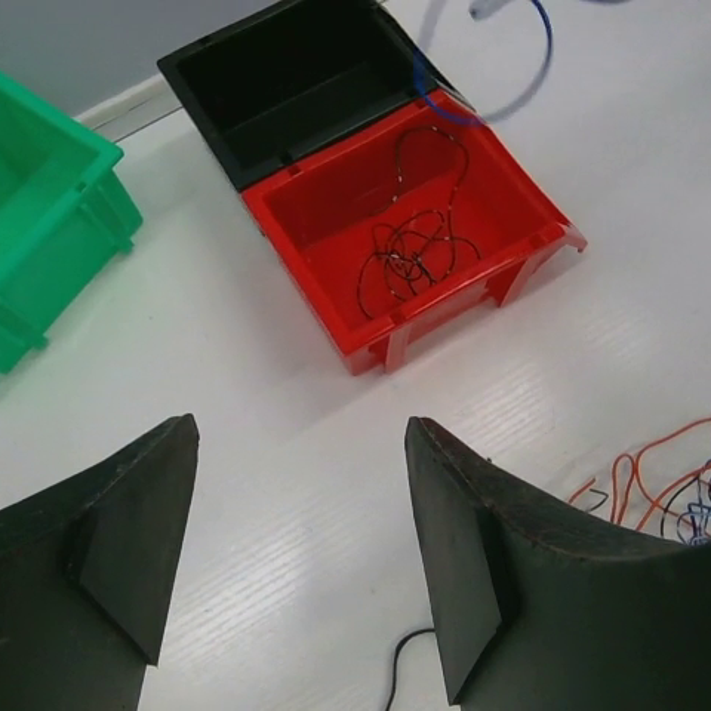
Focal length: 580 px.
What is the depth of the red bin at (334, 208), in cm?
35.6
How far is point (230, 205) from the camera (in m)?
0.426
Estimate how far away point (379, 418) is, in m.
0.367
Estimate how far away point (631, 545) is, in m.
0.065
